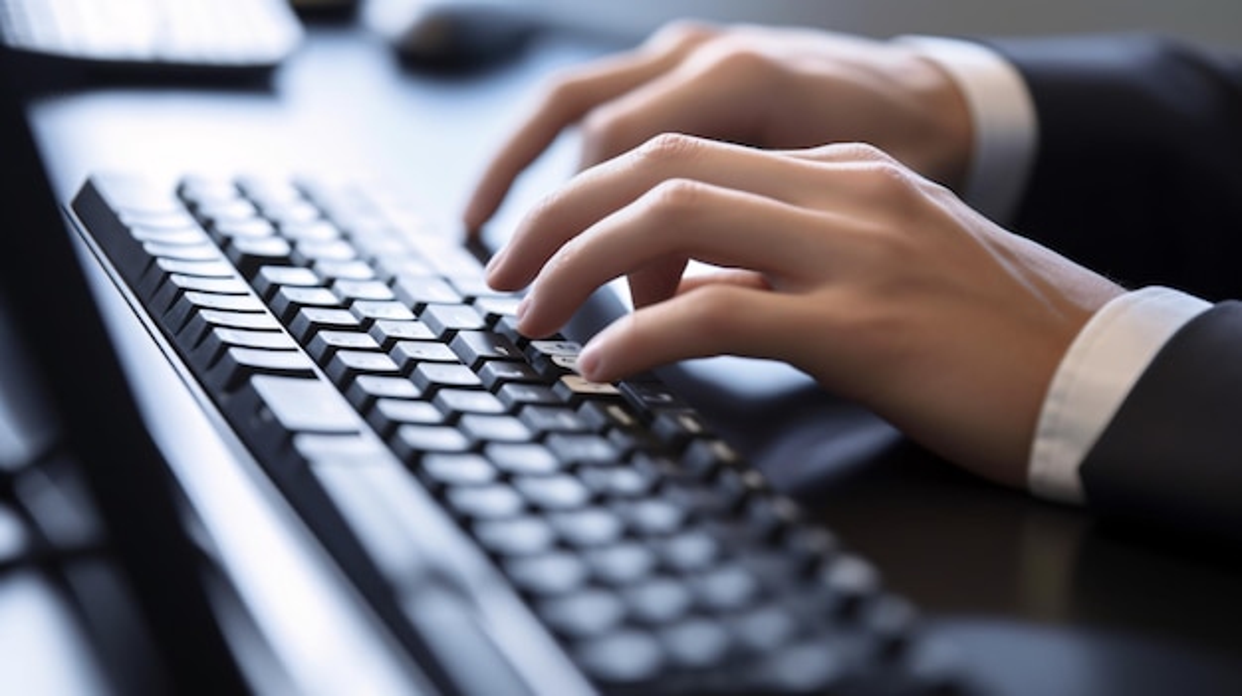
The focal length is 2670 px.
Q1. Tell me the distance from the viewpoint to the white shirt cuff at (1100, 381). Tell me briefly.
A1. The white shirt cuff at (1100, 381) sits about 83 cm away.

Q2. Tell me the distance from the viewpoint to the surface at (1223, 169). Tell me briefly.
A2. The surface at (1223, 169) sits about 116 cm away.

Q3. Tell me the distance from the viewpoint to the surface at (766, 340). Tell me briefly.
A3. The surface at (766, 340) sits about 83 cm away.

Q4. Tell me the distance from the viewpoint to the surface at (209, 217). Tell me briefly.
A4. The surface at (209, 217) sits about 97 cm away.

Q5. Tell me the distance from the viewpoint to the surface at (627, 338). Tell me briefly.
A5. The surface at (627, 338) sits about 82 cm away.

